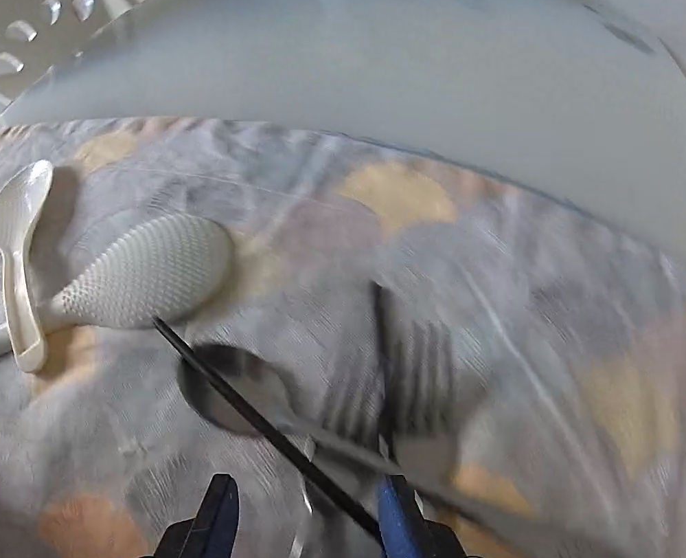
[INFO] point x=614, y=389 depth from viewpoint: 15.2 cm
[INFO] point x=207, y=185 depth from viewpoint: 21.5 cm
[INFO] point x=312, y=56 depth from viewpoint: 31.2 cm
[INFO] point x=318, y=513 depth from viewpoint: 12.9 cm
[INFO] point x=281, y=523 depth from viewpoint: 12.7 cm
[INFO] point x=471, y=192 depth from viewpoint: 20.8 cm
